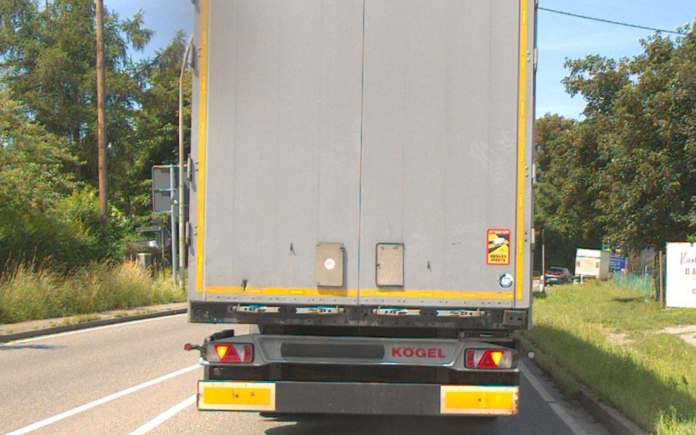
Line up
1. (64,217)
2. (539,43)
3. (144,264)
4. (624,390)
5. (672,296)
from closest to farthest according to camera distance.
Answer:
(539,43) → (624,390) → (64,217) → (672,296) → (144,264)

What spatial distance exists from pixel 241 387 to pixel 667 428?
328 centimetres

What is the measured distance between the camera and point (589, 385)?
1289 centimetres

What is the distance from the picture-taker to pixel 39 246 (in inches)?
1111

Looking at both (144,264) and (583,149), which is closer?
(144,264)

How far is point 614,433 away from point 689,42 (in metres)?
27.3

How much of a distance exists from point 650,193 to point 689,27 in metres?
5.22

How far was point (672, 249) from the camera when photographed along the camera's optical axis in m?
32.2

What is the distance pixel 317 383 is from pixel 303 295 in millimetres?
1211

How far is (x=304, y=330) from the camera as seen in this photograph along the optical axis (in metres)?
10.1

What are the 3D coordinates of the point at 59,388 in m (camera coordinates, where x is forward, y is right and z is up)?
(13.08, -3.25, -1.85)

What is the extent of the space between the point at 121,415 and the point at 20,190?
1522cm

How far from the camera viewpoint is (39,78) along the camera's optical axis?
37727 mm

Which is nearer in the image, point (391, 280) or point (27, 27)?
point (391, 280)

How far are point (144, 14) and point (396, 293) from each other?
3638 centimetres

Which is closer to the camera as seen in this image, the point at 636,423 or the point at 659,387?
the point at 636,423

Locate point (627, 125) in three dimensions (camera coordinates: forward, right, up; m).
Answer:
(39.23, 9.67, 3.05)

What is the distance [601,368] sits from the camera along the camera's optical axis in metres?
13.5

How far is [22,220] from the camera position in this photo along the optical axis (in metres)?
27.8

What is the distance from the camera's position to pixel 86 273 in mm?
30189

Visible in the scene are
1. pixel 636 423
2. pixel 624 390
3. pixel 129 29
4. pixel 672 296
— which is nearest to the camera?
pixel 636 423

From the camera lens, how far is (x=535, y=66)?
8.20m

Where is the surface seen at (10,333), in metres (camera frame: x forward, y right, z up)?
(20.21, -5.88, -1.93)
